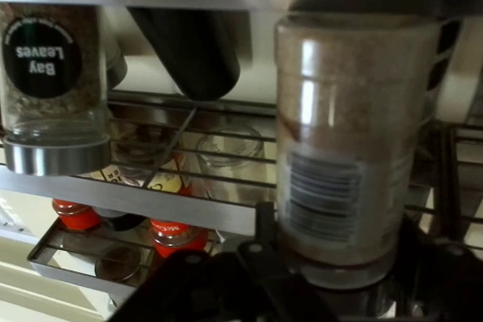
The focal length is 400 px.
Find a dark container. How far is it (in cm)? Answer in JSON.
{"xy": [200, 56], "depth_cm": 20.0}
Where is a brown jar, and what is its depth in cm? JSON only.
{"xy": [347, 118], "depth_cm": 10.8}
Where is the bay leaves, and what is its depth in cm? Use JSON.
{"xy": [43, 67], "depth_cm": 16.0}
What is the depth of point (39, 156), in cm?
17.1
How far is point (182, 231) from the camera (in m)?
0.307
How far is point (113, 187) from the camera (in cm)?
22.3
